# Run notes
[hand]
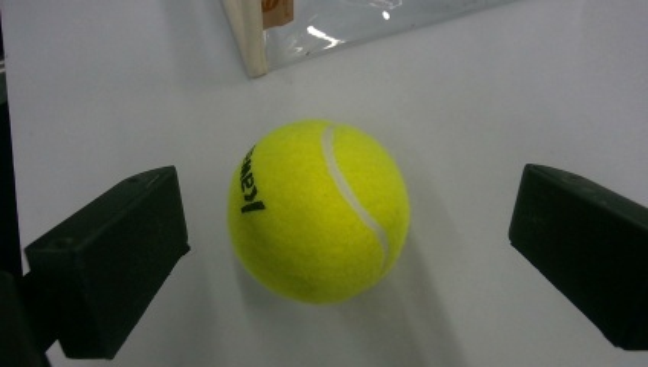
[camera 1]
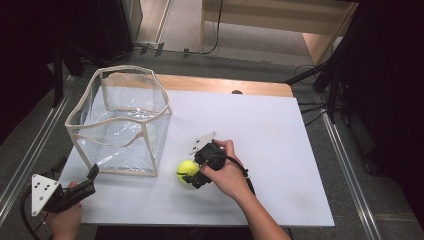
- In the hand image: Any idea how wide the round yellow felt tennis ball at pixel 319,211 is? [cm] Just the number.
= 6.0
